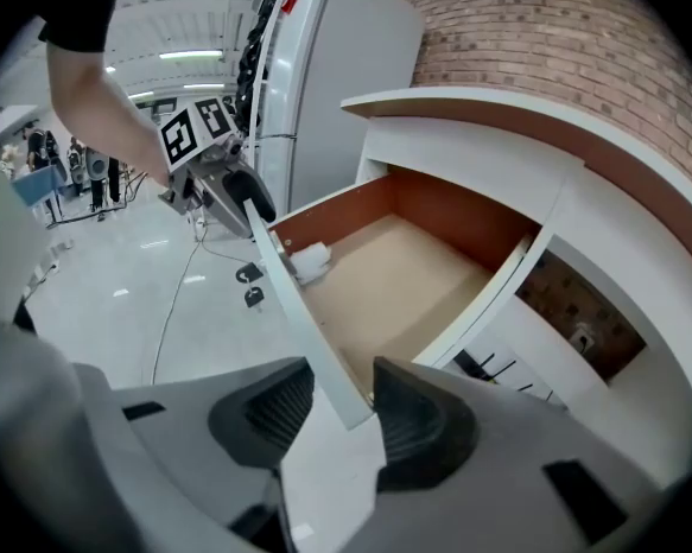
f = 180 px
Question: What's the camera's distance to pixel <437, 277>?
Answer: 27.8 centimetres

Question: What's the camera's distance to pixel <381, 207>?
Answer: 37.7 centimetres

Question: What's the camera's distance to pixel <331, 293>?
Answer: 30.4 centimetres

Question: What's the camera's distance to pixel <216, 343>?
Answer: 59.8 centimetres

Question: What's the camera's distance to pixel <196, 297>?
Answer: 73.3 centimetres

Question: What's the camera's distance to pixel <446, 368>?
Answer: 68.0 centimetres

